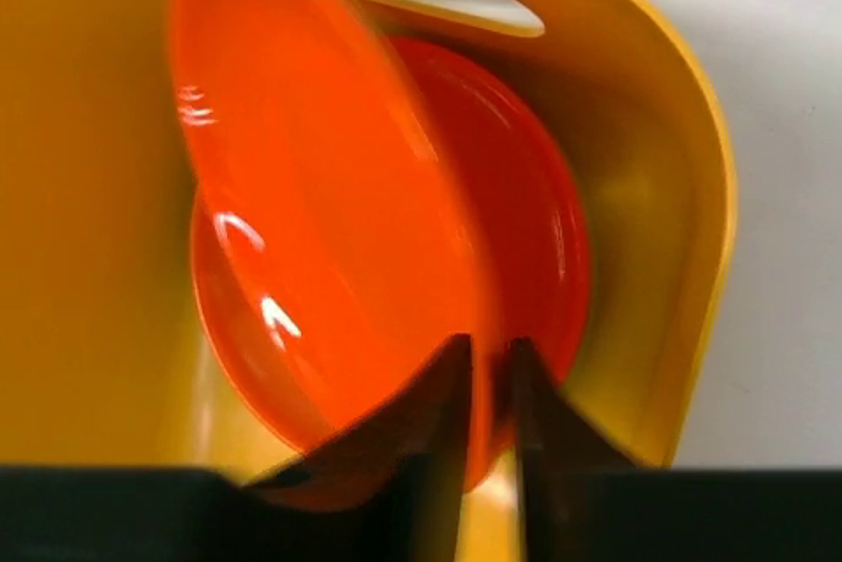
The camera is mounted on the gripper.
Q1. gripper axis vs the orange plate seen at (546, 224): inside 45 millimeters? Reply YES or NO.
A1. YES

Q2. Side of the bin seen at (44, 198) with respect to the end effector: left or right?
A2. I'd say left.

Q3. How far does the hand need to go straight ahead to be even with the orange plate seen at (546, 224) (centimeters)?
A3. Close to 5.8 centimeters.

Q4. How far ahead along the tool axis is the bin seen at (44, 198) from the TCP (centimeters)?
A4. About 6.7 centimeters along the axis.

